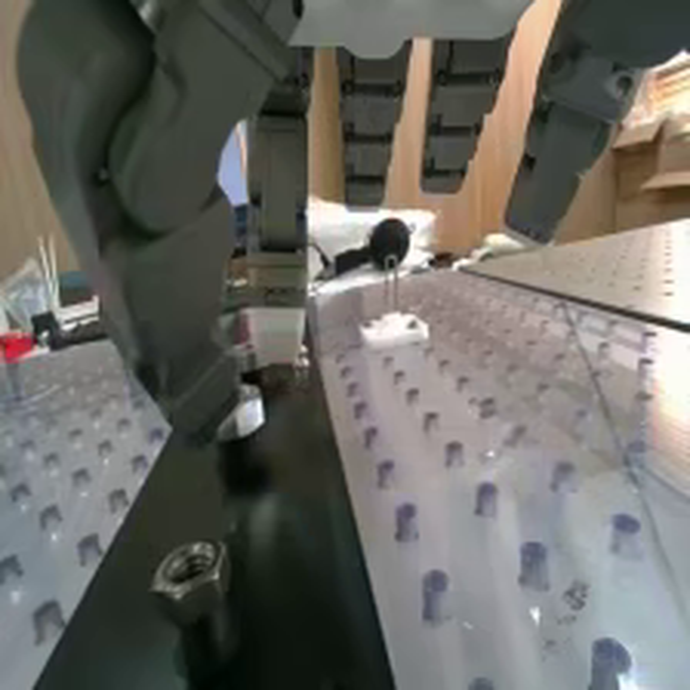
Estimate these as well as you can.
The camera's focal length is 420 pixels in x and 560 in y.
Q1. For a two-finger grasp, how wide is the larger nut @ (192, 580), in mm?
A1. 14 mm

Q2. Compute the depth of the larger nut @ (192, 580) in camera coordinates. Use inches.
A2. 3.0 in

